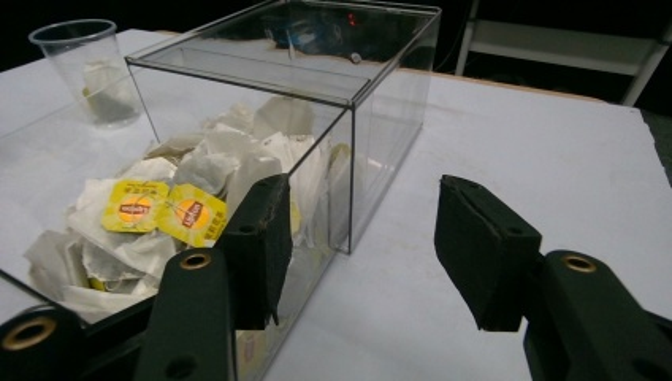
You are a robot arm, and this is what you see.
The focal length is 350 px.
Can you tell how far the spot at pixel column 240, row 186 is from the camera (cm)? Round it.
15
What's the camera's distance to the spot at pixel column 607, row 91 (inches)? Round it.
67
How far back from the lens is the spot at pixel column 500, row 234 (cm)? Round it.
7
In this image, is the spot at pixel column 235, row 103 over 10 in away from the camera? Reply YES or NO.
NO.
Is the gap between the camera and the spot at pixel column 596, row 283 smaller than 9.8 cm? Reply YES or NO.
YES.
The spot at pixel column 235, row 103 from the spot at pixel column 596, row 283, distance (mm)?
192
